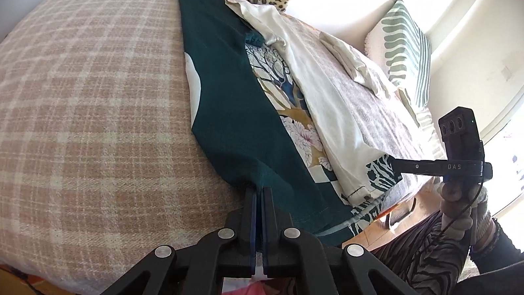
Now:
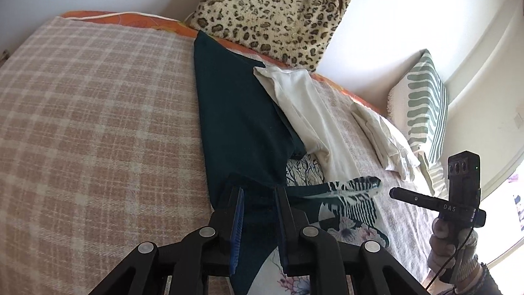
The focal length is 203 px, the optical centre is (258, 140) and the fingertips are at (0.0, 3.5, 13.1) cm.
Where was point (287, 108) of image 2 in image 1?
[251, 19]
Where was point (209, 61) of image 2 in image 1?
out of view
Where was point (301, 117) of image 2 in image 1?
[261, 24]
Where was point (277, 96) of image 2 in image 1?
[243, 13]
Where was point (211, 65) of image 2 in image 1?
[191, 0]
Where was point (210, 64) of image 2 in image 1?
[191, 0]
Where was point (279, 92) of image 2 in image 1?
[245, 11]
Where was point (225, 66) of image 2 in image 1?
[202, 1]
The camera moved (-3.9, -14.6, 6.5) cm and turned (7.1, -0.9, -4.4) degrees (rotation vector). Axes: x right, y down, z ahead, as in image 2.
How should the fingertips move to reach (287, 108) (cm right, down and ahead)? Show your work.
Same point in image 1: (251, 19)
Lens distortion: too large to triangulate
Depth ~ 32.0 cm
Right of the camera ~ 4.8 cm
Down from the camera ~ -5.2 cm
From the fingertips = (right, down, depth) - fingertips = (4.8, -5.2, 32.0) - (0.0, 3.5, 13.1) = (4.8, -8.7, 18.9) cm
Would the fingertips close on that exact spot? no
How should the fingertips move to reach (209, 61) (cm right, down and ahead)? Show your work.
Same point in image 1: out of view, so can't triangulate
Depth ~ 32.1 cm
Right of the camera ~ -8.3 cm
Down from the camera ~ -13.6 cm
From the fingertips = (right, down, depth) - fingertips = (-8.3, -13.6, 32.1) - (0.0, 3.5, 13.1) = (-8.3, -17.1, 19.0) cm
Would the fingertips close on that exact spot? no
